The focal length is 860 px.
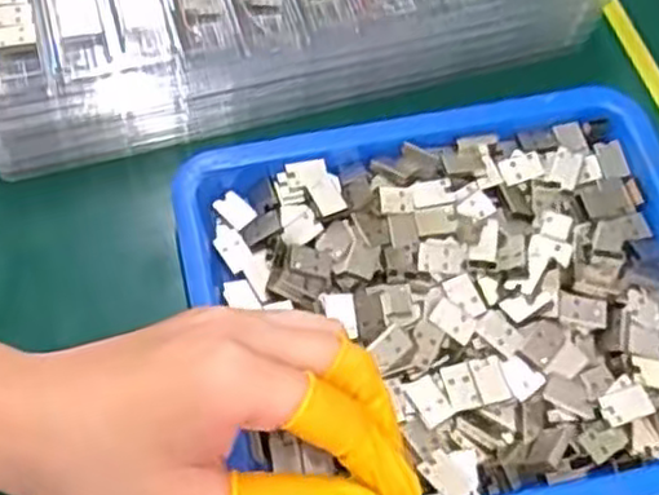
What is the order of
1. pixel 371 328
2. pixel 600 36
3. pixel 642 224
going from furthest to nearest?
pixel 600 36 > pixel 642 224 > pixel 371 328

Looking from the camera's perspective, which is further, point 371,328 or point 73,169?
point 73,169

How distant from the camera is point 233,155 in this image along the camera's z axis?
37.7cm

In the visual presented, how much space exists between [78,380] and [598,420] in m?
0.201

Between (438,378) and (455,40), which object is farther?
(455,40)

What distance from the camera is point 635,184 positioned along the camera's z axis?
0.399 metres

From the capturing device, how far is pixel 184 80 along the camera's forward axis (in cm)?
36.9

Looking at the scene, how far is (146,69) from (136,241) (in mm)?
79

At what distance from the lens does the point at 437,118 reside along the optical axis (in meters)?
0.393

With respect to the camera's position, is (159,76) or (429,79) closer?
(159,76)

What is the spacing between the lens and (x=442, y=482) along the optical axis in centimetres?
33.6

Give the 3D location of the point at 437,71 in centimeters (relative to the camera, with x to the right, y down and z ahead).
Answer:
(5.3, -8.7, 42.6)

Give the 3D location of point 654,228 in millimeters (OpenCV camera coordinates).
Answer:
(139, -10, 394)

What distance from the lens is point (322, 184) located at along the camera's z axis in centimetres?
37.9

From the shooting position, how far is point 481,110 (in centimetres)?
39.6

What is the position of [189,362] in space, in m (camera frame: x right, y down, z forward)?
(-0.042, 0.034, 0.255)

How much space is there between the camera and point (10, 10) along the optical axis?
358 mm

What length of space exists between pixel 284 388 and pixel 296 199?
0.137 m

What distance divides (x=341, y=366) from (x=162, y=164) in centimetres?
16.9

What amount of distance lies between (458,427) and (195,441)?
0.131m

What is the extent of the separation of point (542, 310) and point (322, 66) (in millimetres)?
142

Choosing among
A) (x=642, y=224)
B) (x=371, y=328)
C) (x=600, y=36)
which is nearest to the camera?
(x=371, y=328)

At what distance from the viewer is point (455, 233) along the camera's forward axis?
1.220ft
